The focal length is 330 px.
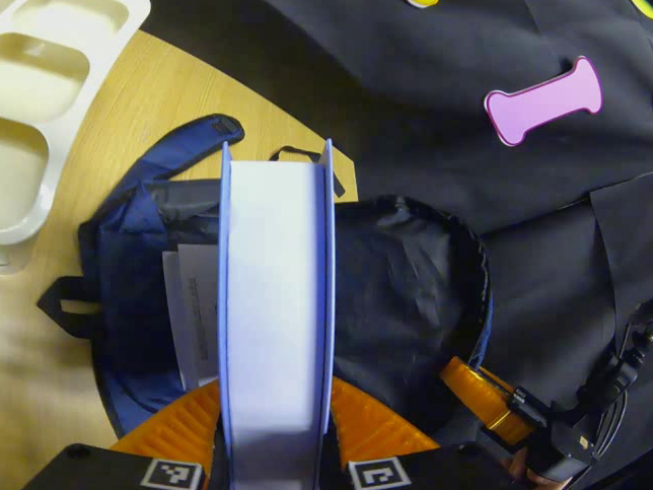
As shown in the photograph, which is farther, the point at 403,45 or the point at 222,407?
the point at 403,45

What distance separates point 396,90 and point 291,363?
21.99 inches

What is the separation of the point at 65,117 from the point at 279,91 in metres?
0.474

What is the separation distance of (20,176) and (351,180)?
26.93 inches

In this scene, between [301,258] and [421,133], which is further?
[421,133]

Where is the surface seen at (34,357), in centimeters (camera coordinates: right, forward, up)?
(-26.1, 18.5, -12.0)

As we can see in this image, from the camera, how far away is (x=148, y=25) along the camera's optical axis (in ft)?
1.108

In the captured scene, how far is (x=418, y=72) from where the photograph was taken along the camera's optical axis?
0.452m

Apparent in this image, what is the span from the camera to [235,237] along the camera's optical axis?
0.099 meters

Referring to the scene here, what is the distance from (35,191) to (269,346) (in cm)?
16.4

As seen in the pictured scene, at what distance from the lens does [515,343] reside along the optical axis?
753 mm

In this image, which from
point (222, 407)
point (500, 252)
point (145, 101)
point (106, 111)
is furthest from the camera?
point (500, 252)

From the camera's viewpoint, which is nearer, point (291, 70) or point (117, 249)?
point (117, 249)

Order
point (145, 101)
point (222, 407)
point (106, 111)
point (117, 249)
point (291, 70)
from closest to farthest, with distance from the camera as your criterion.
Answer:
point (222, 407), point (117, 249), point (106, 111), point (145, 101), point (291, 70)

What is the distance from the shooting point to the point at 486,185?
756 millimetres

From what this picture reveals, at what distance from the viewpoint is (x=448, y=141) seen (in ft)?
2.117

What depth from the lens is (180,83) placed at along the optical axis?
405mm

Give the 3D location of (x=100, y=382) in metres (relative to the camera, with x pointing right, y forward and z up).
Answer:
(-0.214, 0.229, -0.156)

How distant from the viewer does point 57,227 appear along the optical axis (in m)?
0.234

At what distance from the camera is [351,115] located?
0.597 m

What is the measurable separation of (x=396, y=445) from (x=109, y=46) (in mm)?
295

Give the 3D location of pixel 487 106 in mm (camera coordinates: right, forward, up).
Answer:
(316, 505, 294)

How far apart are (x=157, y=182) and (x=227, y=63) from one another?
0.325m
